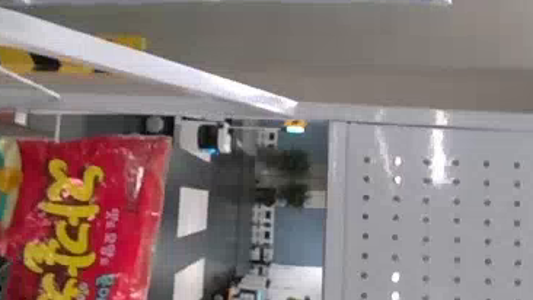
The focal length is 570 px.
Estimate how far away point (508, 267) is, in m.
0.469
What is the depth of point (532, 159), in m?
0.481
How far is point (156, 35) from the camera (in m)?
1.604
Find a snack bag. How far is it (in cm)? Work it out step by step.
Pixel: (83, 230)
Endpoints: (13, 225), (153, 244)
Size in pixels = √((153 - 13)² + (244 - 225)²) = 141 px
Physical size ≈ 11.6 cm
Depth = focal length × physical size / size in pixels = 570 × 11.6 / 141 = 46.9 cm
